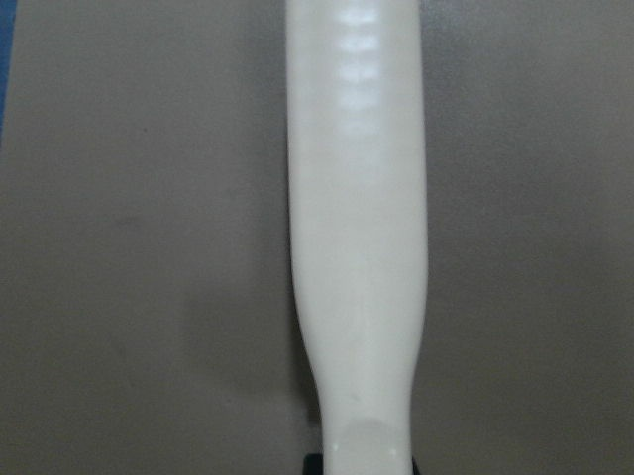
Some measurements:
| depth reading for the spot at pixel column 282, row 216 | 20 cm |
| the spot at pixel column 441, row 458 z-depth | 19 cm |
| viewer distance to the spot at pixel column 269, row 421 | 20 cm |
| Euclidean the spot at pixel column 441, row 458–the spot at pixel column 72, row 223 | 19 cm |
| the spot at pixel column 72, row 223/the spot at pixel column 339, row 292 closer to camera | the spot at pixel column 339, row 292 |
